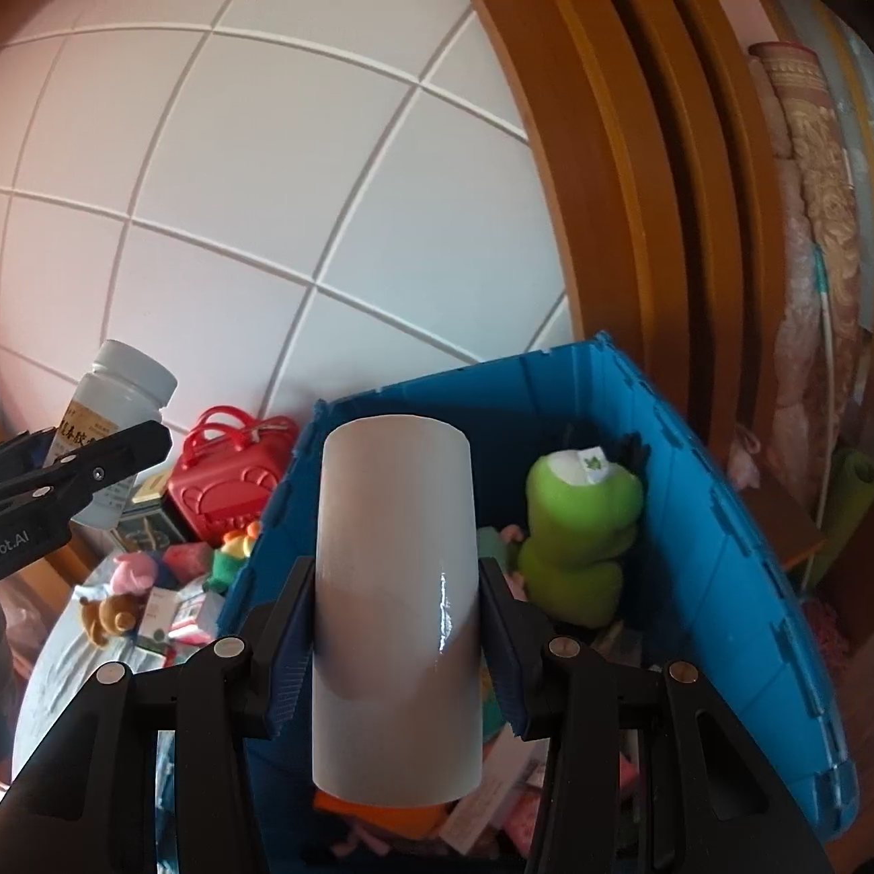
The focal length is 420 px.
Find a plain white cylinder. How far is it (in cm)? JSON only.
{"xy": [396, 606], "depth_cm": 9.1}
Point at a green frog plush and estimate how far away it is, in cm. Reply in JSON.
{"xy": [581, 525], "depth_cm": 37.0}
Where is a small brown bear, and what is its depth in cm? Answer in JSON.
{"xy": [107, 616], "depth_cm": 65.4}
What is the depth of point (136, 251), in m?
0.627
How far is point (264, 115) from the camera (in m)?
0.504
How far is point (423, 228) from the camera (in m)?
0.634
